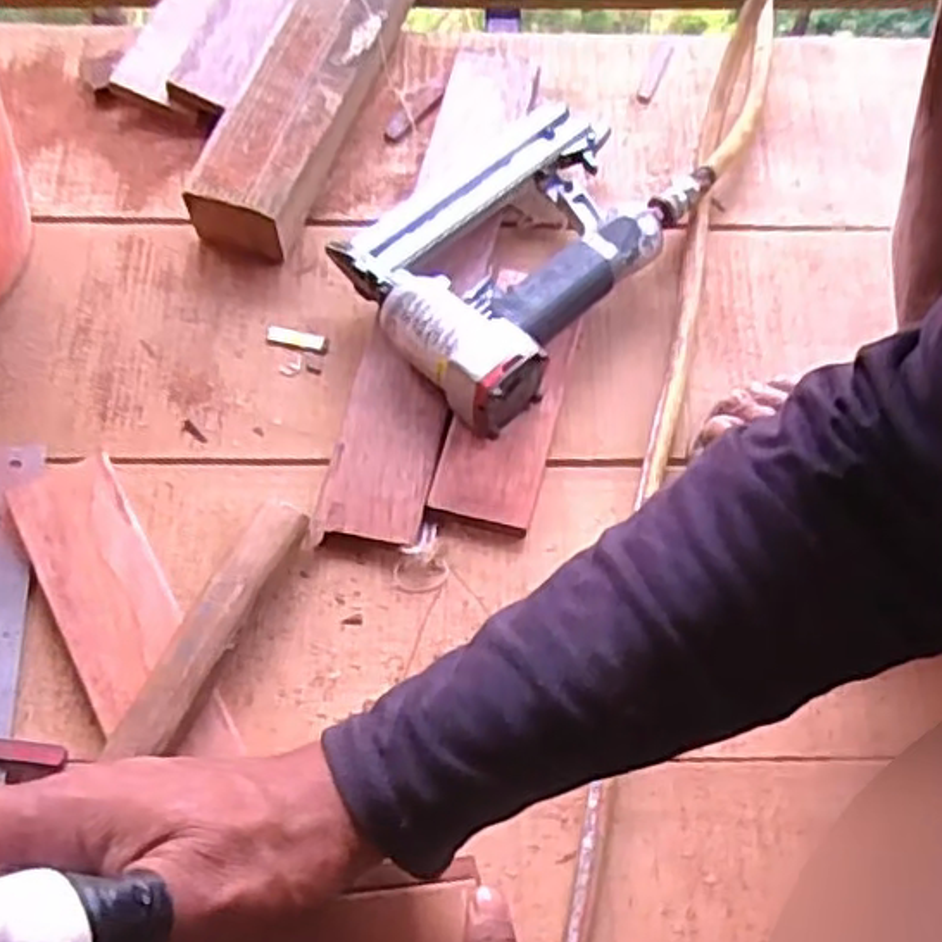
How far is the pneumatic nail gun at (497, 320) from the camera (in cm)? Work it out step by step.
Edge pixels: (449, 410), (712, 166)
Physical span ≈ 24.1 cm
Span in pixels = √((712 − 449)² + (410 − 166)²) = 359 px
Focal length ≈ 970 px
Distance from the camera = focal length × physical span / span in pixels = 970 × 24.1 / 359 = 65.1 cm
